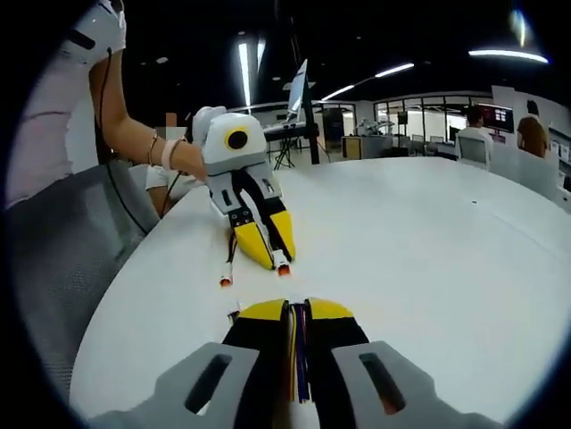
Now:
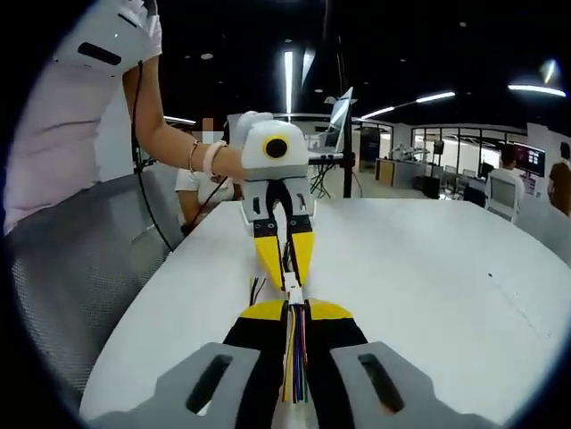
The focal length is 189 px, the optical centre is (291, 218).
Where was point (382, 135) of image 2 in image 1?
[344, 114]
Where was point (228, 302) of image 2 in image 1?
[206, 261]
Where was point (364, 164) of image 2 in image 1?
[330, 145]
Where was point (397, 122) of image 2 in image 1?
[358, 100]
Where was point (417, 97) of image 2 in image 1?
[376, 72]
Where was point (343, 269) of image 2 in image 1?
[323, 213]
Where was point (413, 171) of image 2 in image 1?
[380, 144]
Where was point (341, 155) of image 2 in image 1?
[303, 123]
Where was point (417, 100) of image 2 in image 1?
[376, 75]
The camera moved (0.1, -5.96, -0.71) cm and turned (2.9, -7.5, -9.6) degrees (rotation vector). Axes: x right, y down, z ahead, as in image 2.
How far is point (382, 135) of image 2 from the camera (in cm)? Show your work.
Match in image 1: (344, 114)
Lens distortion: too large to triangulate
Depth by eye ≈ 525.5 cm
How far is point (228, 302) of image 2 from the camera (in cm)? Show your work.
Match in image 1: (206, 261)
Lens distortion: too large to triangulate
Depth by eye ≈ 20.6 cm
